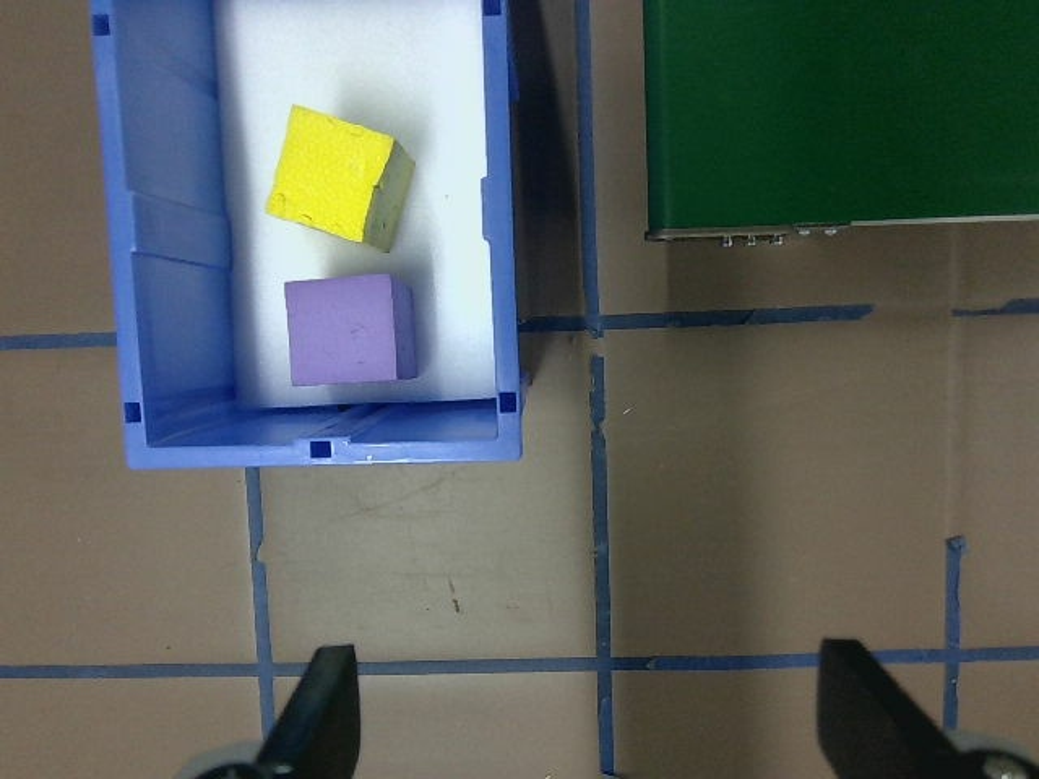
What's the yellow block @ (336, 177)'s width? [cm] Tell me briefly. From the image, the width of the yellow block @ (336, 177) is estimated at 7.7 centimeters.
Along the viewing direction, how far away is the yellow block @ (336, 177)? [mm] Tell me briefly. From where the picture was taken, the yellow block @ (336, 177) is about 408 millimeters away.
